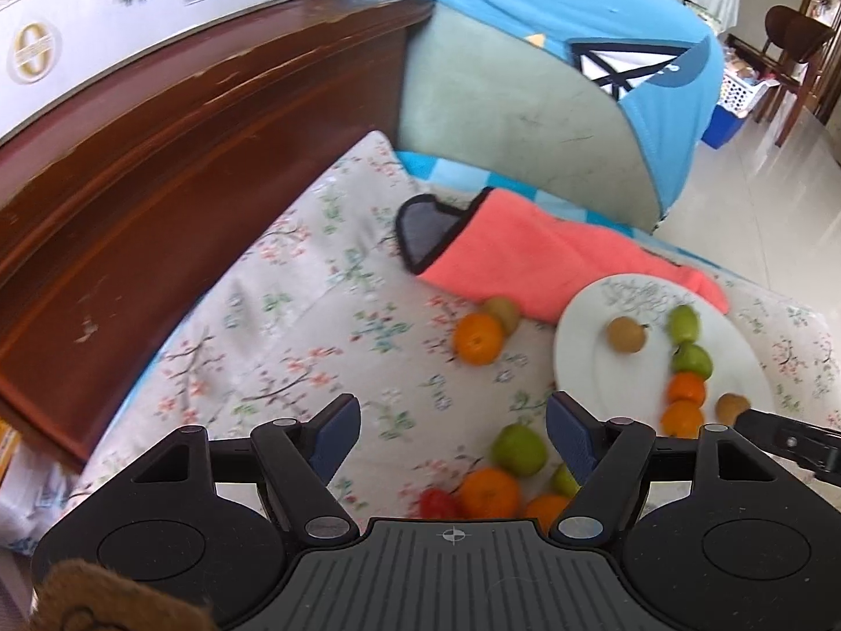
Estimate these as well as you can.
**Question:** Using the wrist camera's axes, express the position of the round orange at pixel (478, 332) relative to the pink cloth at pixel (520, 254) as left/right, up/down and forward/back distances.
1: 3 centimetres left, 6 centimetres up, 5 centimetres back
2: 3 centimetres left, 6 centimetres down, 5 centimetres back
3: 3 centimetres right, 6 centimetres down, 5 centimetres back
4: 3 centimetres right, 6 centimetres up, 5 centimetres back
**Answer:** 2: 3 centimetres left, 6 centimetres down, 5 centimetres back

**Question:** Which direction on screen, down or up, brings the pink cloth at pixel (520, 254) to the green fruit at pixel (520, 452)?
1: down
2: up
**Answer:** 1: down

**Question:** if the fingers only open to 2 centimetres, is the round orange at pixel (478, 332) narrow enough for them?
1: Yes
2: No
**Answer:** 2: No

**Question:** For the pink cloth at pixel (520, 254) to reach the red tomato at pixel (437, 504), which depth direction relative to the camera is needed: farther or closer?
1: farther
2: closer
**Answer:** 2: closer

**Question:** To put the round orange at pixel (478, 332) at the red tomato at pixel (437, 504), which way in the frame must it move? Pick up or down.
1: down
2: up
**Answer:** 1: down

